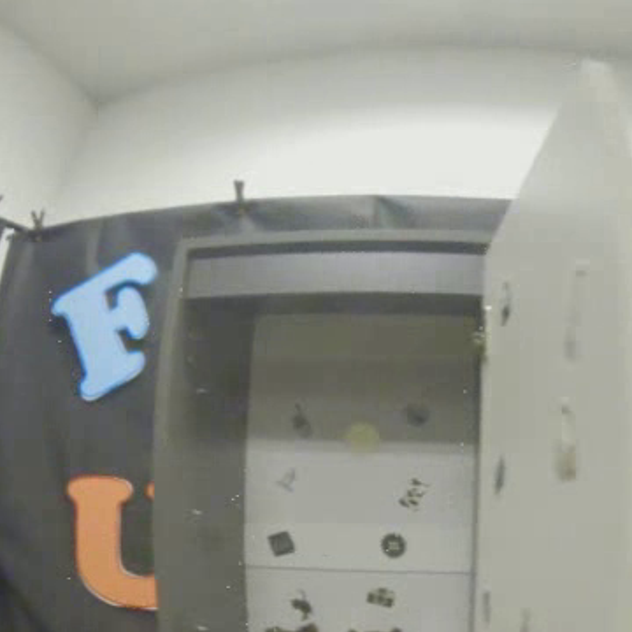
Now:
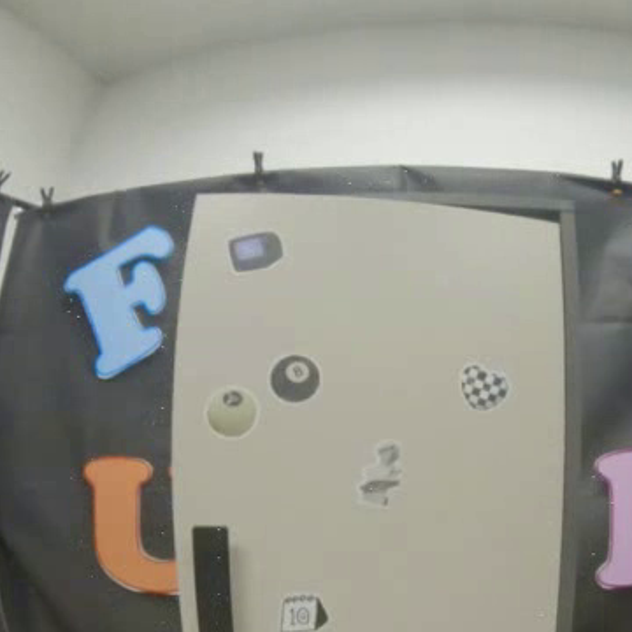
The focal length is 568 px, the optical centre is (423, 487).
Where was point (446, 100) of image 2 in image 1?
[425, 117]
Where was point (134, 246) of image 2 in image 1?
[119, 271]
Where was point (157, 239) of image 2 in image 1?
[141, 265]
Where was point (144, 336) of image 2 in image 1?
[128, 360]
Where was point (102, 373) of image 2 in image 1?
[87, 394]
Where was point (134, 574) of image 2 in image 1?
[114, 589]
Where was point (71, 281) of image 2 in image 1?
[58, 304]
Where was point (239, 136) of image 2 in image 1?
[224, 162]
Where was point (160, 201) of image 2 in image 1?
[145, 227]
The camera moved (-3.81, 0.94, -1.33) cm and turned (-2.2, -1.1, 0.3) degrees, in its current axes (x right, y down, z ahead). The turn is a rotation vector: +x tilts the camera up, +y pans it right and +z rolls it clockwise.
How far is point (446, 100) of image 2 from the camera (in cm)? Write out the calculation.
Same point in image 1: (425, 117)
Lens distortion: too large to triangulate
Estimated depth ≈ 110.8 cm
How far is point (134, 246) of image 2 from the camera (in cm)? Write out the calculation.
Same point in image 1: (119, 271)
Lens distortion: too large to triangulate
Estimated depth ≈ 103.4 cm
